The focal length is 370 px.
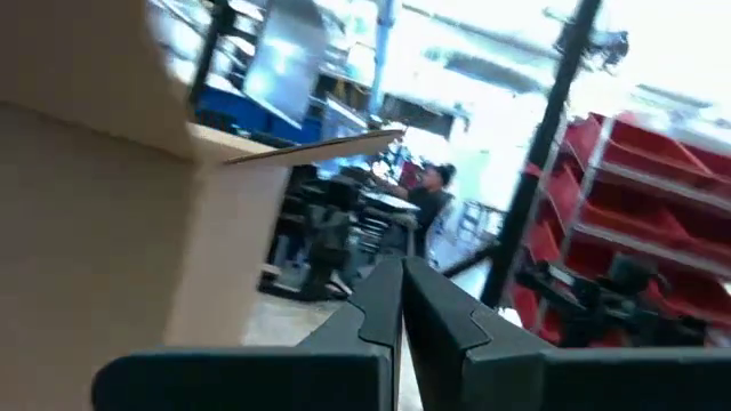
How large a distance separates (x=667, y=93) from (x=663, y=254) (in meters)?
2.497

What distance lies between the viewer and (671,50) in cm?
360.9

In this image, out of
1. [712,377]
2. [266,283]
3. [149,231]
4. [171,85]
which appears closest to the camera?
[712,377]

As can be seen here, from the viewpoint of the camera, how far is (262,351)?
1.35 inches

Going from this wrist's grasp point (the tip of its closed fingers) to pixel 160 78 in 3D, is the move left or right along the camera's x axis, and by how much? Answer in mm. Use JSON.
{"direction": "left", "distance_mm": 103}

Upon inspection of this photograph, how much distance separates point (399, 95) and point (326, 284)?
4.255 meters

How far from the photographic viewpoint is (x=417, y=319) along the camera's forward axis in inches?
3.29

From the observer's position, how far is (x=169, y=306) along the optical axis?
0.738 ft

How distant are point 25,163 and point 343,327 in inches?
9.48

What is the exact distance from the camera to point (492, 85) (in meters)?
4.518

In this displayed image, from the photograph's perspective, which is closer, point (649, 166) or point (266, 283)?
point (266, 283)

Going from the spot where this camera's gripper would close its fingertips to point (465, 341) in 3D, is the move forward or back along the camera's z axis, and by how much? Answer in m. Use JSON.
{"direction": "back", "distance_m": 0.050}

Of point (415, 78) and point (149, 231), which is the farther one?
point (415, 78)

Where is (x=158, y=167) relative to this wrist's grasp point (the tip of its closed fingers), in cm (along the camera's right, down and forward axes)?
(-13.2, -4.4, 10.4)

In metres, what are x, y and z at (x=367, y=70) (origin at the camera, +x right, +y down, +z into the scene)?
(-0.018, -1.739, 4.609)

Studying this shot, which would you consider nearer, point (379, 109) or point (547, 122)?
point (547, 122)

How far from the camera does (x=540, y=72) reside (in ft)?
14.499

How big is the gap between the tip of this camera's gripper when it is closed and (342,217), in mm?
490

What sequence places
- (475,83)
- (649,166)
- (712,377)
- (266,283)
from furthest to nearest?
(475,83) > (649,166) > (266,283) > (712,377)

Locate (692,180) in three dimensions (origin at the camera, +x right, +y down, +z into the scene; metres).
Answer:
(1.940, -0.171, 2.189)

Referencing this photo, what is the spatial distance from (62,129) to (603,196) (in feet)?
8.757

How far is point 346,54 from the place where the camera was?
4577 millimetres

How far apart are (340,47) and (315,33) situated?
2678 mm

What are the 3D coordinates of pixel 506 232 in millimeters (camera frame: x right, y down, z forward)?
(294, 49, 788)

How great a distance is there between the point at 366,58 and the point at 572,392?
4927 mm

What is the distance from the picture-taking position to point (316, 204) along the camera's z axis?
594mm

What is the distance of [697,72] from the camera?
11.855ft
